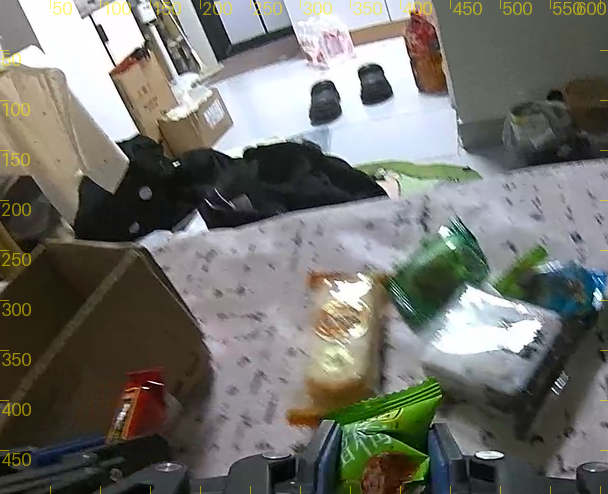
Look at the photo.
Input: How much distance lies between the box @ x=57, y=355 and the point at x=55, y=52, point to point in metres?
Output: 1.553 m
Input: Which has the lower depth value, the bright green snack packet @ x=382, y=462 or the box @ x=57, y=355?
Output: the bright green snack packet
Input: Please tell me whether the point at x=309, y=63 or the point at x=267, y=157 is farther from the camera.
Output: the point at x=309, y=63
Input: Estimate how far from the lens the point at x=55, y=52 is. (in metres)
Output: 1.423 m
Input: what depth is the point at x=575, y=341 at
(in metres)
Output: 0.210 m
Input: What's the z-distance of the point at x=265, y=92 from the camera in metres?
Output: 2.267 m
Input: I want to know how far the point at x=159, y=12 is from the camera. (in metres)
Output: 2.767 m
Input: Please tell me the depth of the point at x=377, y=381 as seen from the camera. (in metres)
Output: 0.259 m
